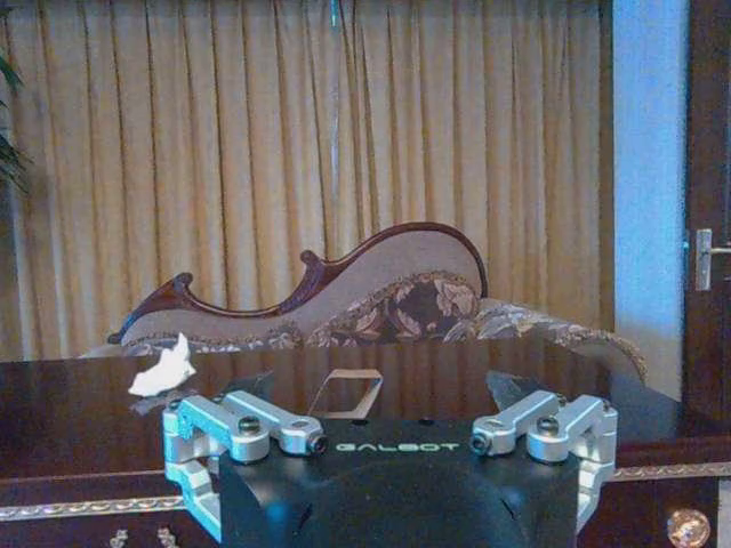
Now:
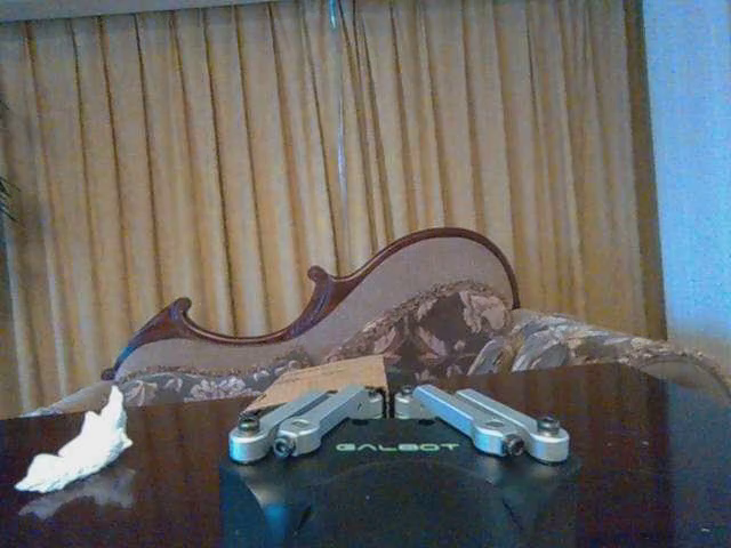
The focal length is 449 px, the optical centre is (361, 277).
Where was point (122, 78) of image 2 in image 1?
[131, 61]
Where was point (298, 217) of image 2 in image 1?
[292, 203]
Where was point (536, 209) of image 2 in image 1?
[509, 209]
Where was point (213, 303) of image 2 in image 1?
[208, 278]
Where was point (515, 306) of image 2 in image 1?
[483, 295]
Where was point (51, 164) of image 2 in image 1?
[59, 140]
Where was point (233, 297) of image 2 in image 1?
[228, 274]
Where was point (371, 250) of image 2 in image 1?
[358, 238]
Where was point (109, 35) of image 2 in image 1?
[119, 19]
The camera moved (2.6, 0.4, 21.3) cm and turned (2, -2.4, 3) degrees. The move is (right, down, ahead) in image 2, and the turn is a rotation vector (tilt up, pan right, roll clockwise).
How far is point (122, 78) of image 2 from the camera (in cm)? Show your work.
Same point in image 1: (131, 61)
Lens distortion: small
Without the rotation = (131, 61) rotated by (-2, 2.4, -3) degrees = (147, 95)
Shift in x = 147 - 122 = 25 px
Pixels from centre = 147 - 361 = -214 px
Depth = (focal length · move right - pixels from centre · move ahead) / shift = (449 · 2.6 - (-214) · 21.3) / 25 = (1167.4 - (-4558.2)) / 25 = 5725.6 / 25 = 229.0 cm
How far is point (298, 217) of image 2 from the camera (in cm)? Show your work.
Same point in image 1: (292, 203)
Lens distortion: small
Without the rotation = (292, 203) rotated by (-2, 2.4, -3) degrees = (308, 223)
Shift in x = 308 - 298 = 10 px
Pixels from centre = 308 - 361 = -53 px
Depth = (focal length · move right - pixels from centre · move ahead) / shift = (449 · 2.6 - (-53) · 21.3) / 10 = (1167.4 - (-1128.9)) / 10 = 2296.3 / 10 = 229.6 cm
